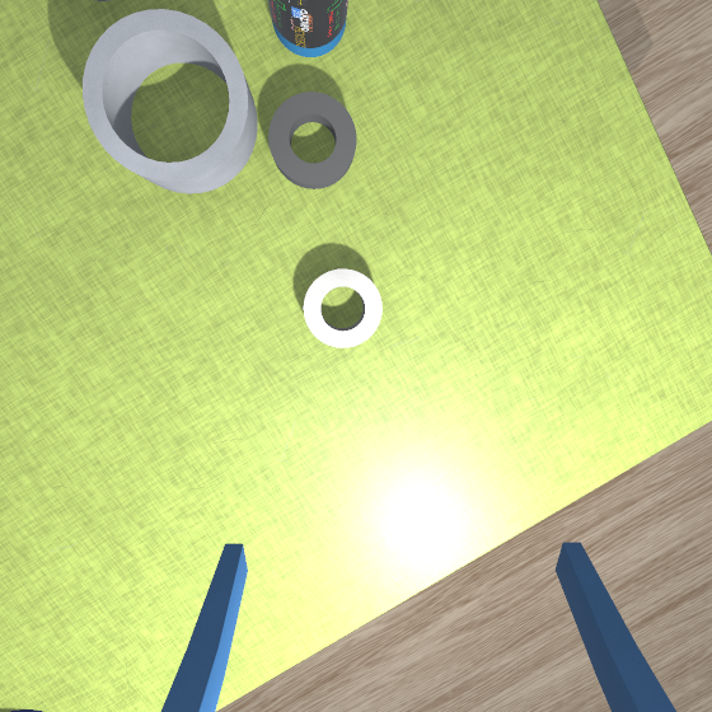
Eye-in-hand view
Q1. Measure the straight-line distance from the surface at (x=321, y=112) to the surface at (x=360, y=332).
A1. about 153 mm

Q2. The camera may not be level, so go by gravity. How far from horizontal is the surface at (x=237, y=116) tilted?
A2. about 0 deg

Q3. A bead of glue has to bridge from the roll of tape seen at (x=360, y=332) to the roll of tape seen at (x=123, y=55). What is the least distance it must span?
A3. about 93 mm

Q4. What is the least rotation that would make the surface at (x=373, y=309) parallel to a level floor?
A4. about 0 deg

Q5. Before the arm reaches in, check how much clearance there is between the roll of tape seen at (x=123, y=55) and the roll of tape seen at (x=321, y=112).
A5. about 10 mm

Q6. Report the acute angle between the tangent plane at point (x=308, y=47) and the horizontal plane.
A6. about 90 deg

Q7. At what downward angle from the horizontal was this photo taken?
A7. about 80 deg

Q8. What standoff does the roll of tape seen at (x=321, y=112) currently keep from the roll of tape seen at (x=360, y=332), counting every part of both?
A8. about 59 mm

